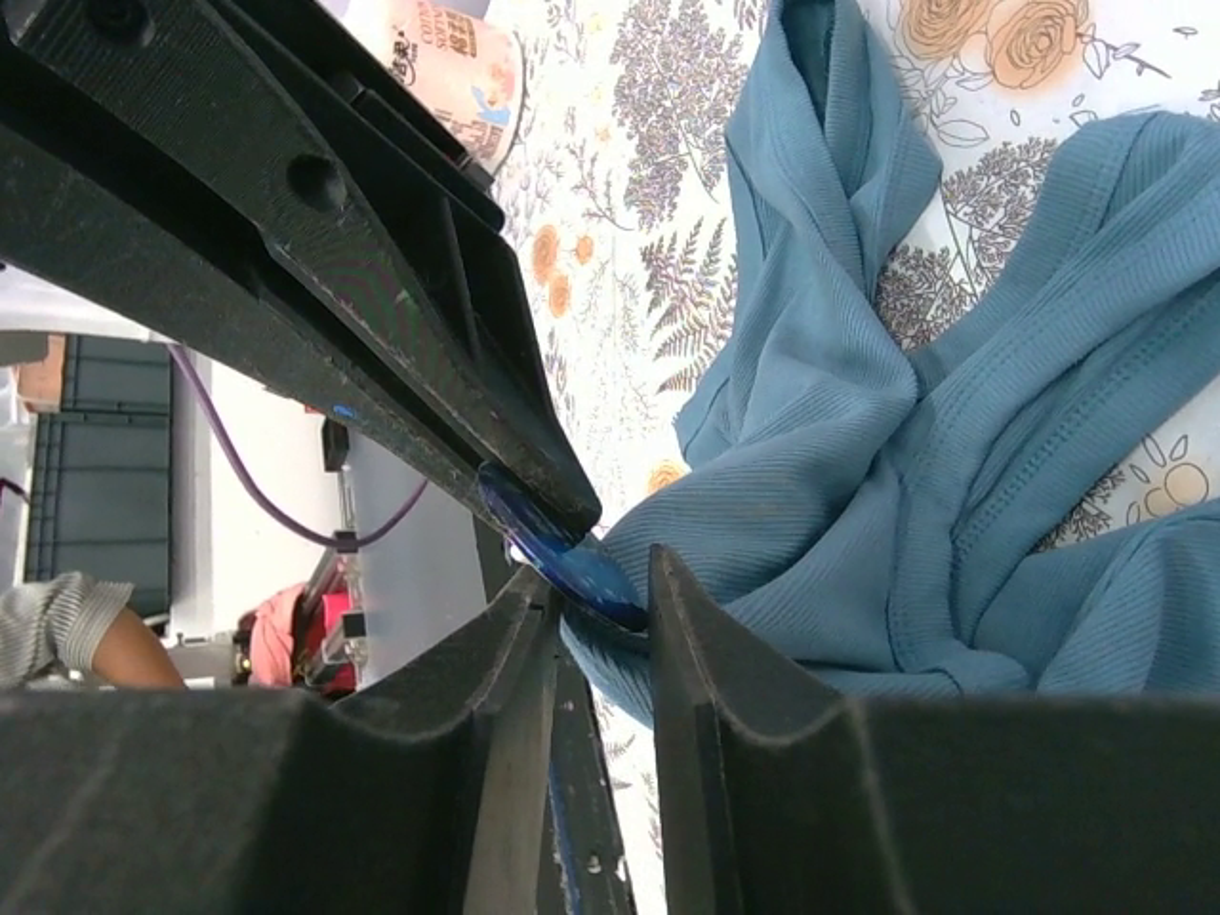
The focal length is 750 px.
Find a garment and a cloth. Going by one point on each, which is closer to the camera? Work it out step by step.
Garment: at (52, 620), depth: about 92.3 cm
Cloth: at (273, 614), depth: about 110.9 cm
Comparison: 92.3 < 110.9
Answer: garment
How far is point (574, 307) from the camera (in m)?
0.472
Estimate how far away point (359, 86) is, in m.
0.152
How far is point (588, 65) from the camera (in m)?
0.466
